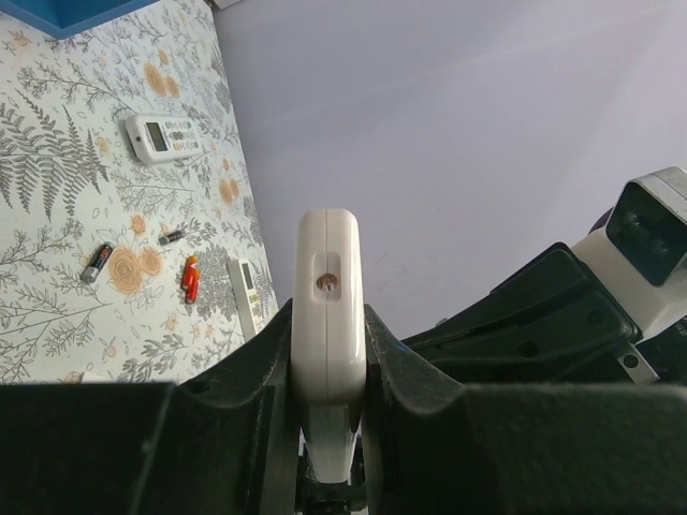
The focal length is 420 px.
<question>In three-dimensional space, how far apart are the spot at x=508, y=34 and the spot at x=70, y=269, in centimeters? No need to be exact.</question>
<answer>75 centimeters.</answer>
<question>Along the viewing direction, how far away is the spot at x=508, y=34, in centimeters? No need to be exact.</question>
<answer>71 centimeters.</answer>
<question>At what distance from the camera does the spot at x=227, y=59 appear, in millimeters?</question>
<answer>808 millimeters.</answer>
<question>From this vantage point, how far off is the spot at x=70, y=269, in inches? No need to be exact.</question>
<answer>13 inches.</answer>
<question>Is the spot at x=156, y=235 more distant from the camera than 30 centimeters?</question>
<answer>Yes.</answer>
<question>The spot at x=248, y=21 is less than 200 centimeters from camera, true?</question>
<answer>Yes.</answer>
